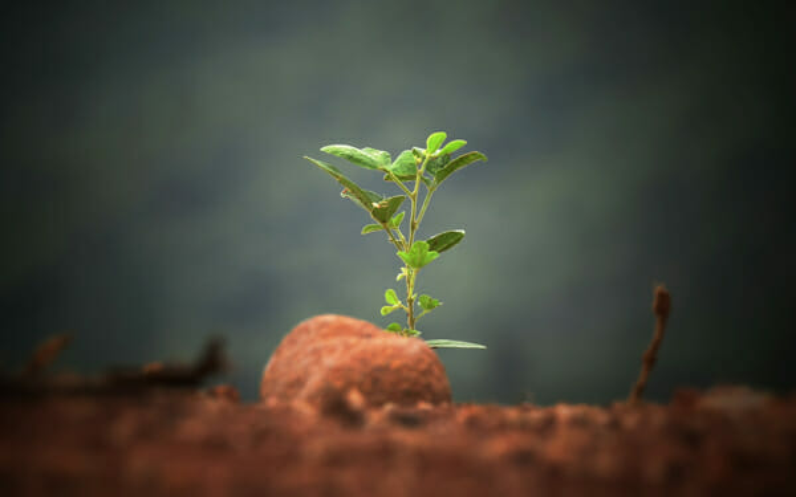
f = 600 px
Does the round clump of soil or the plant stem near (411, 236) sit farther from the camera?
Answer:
the plant stem
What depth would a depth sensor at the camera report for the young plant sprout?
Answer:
around 31.9 cm
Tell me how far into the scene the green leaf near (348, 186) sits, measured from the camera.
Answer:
around 30.8 cm
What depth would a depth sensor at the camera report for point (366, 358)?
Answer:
around 23.0 cm
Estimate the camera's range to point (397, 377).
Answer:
around 22.9 cm
